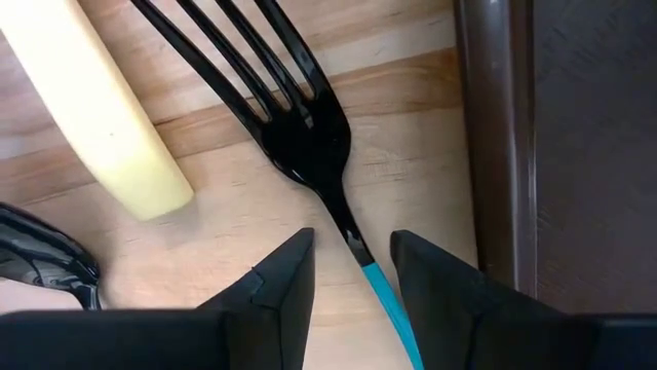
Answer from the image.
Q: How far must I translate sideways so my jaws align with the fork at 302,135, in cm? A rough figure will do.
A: left 2 centimetres
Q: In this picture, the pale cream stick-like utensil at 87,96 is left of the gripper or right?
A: left
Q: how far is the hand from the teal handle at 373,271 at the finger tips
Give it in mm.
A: 9 millimetres
